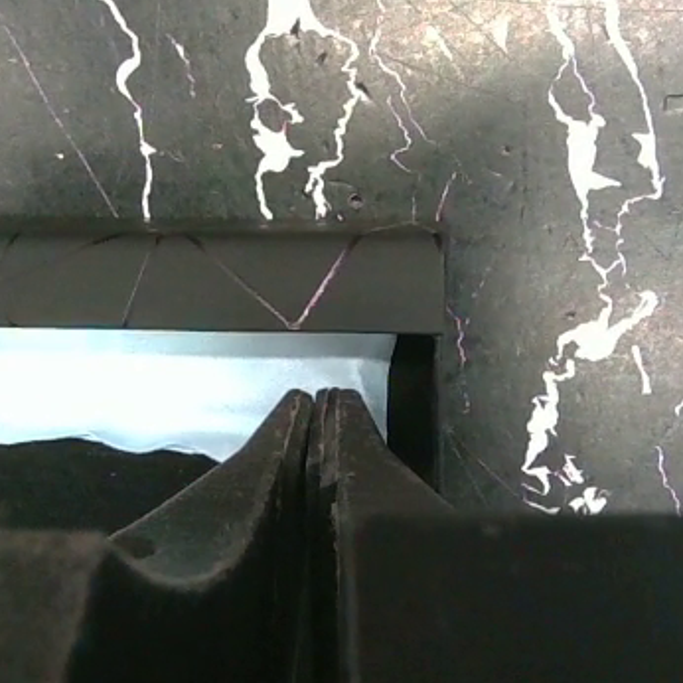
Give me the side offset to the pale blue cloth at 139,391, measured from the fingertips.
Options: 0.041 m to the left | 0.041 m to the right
0.041 m to the left

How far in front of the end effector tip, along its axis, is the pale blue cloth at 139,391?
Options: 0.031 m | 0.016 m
0.016 m

